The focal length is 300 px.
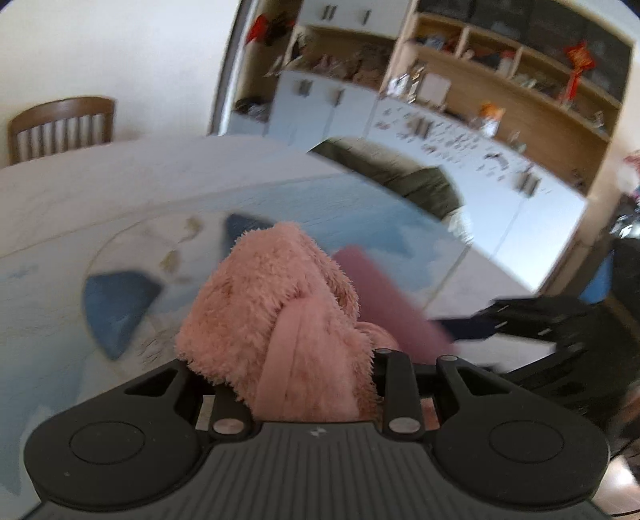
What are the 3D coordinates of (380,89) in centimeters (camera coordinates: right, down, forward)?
(45.3, -128.2, 185.2)

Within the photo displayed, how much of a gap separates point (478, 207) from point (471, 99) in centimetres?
83.0

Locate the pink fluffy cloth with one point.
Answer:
(276, 320)

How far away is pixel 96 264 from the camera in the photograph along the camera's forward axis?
215mm

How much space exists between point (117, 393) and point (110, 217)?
291 millimetres

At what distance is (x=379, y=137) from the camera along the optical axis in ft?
6.50

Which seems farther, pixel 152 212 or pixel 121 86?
pixel 121 86

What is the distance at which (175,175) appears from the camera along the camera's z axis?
40.0 centimetres

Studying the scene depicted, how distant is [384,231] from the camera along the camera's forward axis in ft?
1.41

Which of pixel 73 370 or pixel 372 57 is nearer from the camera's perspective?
pixel 73 370

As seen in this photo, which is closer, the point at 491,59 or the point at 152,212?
the point at 152,212

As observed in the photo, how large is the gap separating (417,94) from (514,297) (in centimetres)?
225.2

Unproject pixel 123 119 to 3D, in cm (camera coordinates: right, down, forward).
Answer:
(-80.3, -60.7, 93.2)

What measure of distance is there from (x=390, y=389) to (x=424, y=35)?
8.165 ft

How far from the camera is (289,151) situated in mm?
644

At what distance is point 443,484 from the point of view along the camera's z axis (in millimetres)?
38

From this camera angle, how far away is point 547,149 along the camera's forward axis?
1507 mm

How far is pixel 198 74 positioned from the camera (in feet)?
3.53
